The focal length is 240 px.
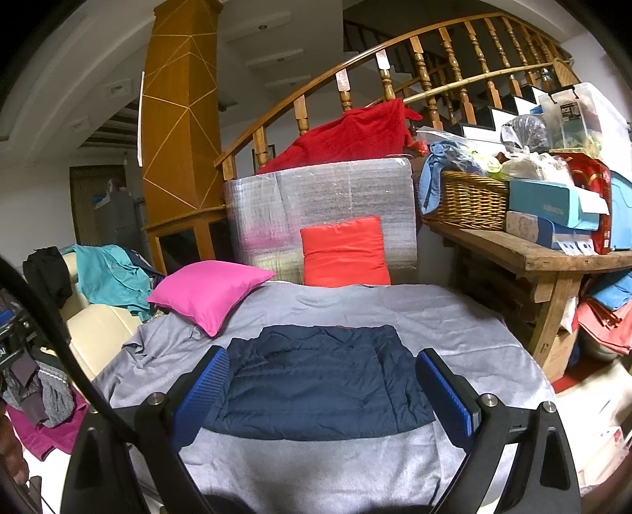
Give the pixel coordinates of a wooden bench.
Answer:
(529, 253)

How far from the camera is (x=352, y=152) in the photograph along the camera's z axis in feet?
3.66

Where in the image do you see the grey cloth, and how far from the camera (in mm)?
[466, 340], 567 mm

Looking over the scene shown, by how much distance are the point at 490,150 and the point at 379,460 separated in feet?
5.01

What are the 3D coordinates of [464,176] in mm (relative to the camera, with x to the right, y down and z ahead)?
(504, -357, 688)

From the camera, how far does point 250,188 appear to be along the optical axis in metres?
1.21

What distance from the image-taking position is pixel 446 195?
2.523ft

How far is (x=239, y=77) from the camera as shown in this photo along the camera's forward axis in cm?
258.8

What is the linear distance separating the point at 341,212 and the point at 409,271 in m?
0.48

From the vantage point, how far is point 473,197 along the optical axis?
2.337 ft

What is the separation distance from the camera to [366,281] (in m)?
1.08

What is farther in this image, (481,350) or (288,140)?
(288,140)

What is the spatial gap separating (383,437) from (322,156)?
119.5 cm

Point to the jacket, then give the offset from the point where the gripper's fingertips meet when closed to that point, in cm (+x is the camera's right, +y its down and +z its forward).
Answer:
[324, 380], offset (0.7, 16.2, 32.1)

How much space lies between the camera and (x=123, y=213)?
10.852 ft

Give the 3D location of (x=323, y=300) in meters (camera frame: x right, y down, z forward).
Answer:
(0.013, 0.082, 0.941)

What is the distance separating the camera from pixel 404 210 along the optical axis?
3.794 feet

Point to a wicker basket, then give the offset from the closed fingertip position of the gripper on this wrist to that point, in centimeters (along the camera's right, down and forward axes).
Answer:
[470, 204], offset (54.0, -30.6, 59.7)

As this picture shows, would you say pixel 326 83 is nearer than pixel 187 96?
No

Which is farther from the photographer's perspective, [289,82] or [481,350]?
[289,82]

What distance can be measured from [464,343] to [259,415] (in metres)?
0.53
